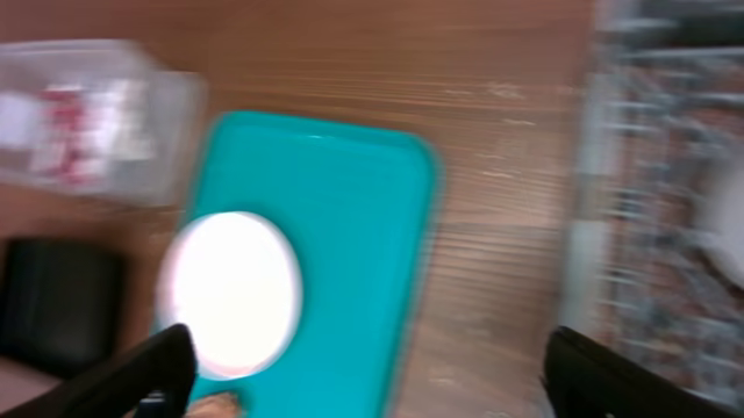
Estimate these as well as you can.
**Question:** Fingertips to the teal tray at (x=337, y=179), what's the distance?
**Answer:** From the end effector fingertips to the teal tray at (x=337, y=179) it is 33.2 centimetres.

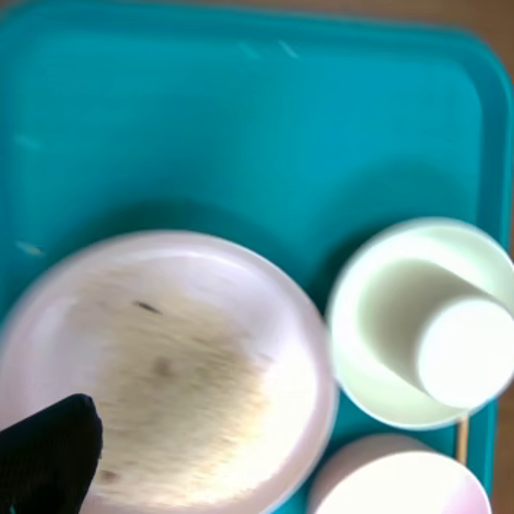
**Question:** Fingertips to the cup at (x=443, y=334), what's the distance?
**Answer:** From the end effector fingertips to the cup at (x=443, y=334) it is 14.1 centimetres.

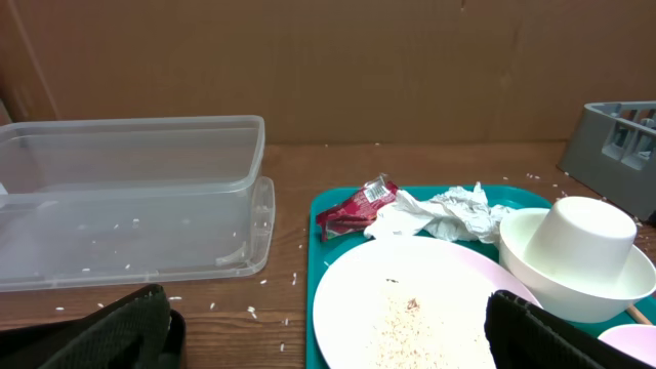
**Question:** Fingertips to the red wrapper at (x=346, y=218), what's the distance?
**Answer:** From the end effector fingertips to the red wrapper at (x=346, y=218) it is 27.0 centimetres.

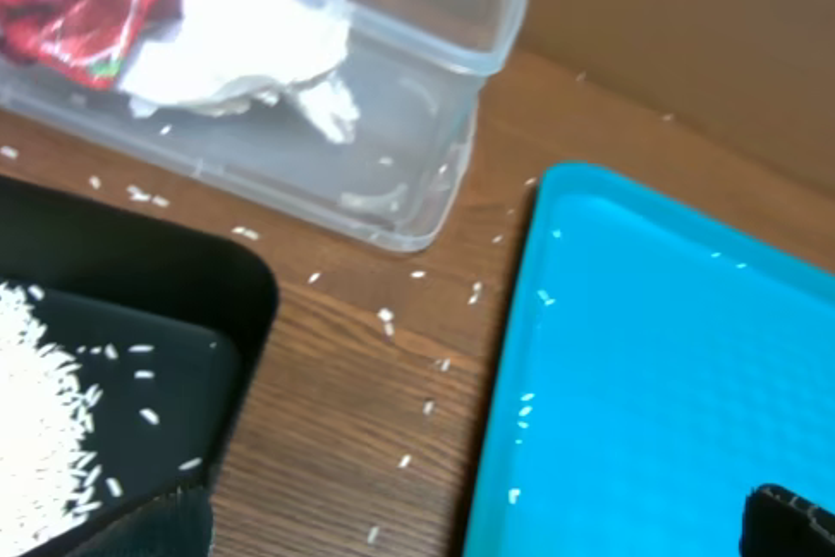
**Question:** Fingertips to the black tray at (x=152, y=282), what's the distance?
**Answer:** From the end effector fingertips to the black tray at (x=152, y=282) it is 16.1 centimetres.

